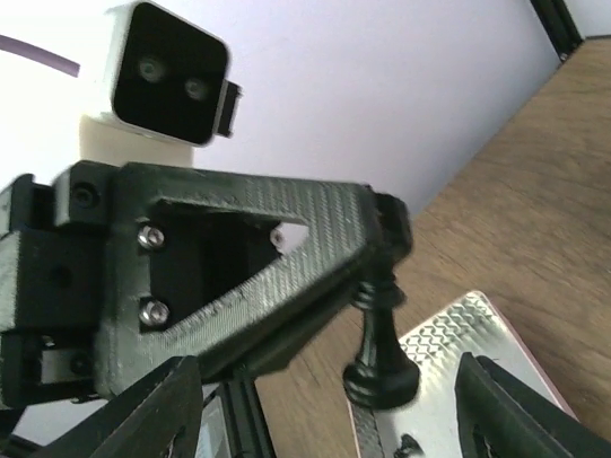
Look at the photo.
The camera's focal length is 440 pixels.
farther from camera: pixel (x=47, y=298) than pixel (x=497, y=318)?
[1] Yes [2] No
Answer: [2]
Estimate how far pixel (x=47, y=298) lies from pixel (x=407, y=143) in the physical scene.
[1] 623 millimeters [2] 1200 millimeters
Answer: [1]
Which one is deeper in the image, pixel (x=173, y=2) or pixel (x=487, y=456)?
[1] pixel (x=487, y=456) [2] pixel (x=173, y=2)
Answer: [2]
